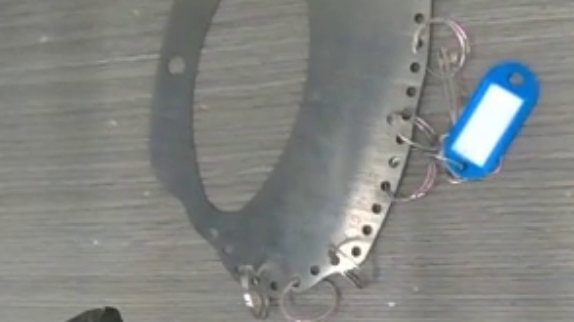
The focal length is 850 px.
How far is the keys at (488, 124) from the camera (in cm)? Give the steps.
Physical size ≈ 5.0 cm
Edge pixels: (455, 178), (526, 66)
Size in the image = √((526 − 455)² + (178 − 66)²) = 133 px
Depth = focal length × physical size ÷ size in the image = 850 × 5.0 ÷ 133 = 32.0 cm
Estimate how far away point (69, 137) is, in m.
0.376
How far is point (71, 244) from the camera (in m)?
0.375
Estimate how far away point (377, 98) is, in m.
0.339
